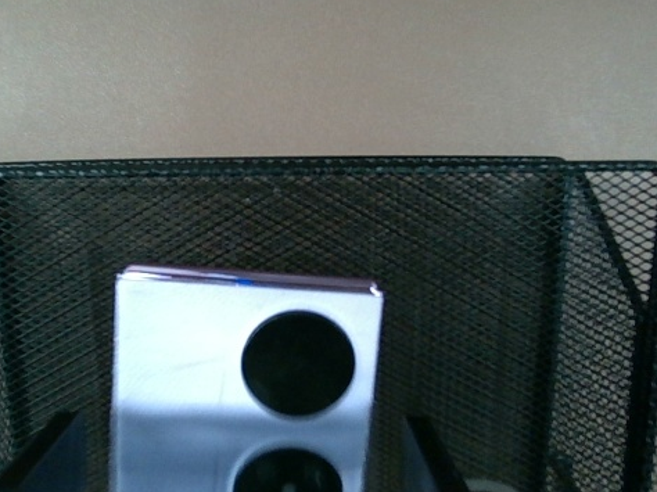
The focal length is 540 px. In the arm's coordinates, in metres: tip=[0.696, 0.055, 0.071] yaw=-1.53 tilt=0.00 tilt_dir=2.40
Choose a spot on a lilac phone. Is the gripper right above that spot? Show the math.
Lilac phone: at (240, 416)
Spot straight below the gripper: (248, 428)
Error right in the picture ≈ -0.001 m
Error up in the picture ≈ 0.011 m
Picture right, in the arm's axes = (cos(yaw), sin(yaw)) = (cos(-1.53), sin(-1.53)) = (0.041, -0.999)
Picture up, in the arm's axes = (-sin(yaw), cos(yaw)) = (0.999, 0.041)
Move = error right · picture right + error up · picture up = -0.001 · (0.041, -0.999) + 0.011 · (0.999, 0.041) = (0.011, 0.001) m
New position = tip + move = (0.696, 0.055) + (0.011, 0.001) = (0.707, 0.056) m
Distance to move = √(0.011² + 0.001²) = 0.011 m
Lined up (within 0.02 m)? 0.011 < 0.02, so yes
